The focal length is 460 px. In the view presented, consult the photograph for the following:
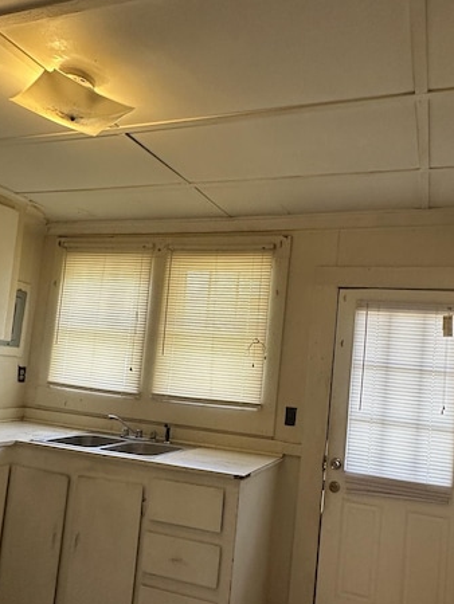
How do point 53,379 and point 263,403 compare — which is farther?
point 53,379

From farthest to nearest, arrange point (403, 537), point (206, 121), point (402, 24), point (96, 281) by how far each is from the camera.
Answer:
point (96, 281)
point (403, 537)
point (206, 121)
point (402, 24)

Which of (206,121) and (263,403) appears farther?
(263,403)

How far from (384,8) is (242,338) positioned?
2030 mm

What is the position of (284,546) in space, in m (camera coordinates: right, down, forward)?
(0.35, 1.45, 2.58)

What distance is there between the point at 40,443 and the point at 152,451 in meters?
0.64

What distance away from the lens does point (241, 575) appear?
2191 mm

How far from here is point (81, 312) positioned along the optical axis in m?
3.52

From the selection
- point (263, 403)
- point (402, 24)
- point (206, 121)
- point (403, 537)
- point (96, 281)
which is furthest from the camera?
point (96, 281)

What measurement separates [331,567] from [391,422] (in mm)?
897

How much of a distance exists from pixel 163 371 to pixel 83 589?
1.32 m

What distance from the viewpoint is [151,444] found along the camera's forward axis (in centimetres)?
295

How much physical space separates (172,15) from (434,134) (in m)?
1.07

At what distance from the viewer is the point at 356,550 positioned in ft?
7.87

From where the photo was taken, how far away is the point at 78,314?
3.53 metres

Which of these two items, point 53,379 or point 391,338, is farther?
point 53,379

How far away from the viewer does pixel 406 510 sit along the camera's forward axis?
233cm

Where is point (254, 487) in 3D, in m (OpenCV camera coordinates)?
(0.15, 0.98, 2.33)

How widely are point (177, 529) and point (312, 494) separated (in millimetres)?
793

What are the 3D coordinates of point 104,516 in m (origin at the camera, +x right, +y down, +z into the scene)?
(-0.63, 1.14, 2.43)

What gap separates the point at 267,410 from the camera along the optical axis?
2.79m

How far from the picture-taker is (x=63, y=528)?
2.54 meters

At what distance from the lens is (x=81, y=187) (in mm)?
2891
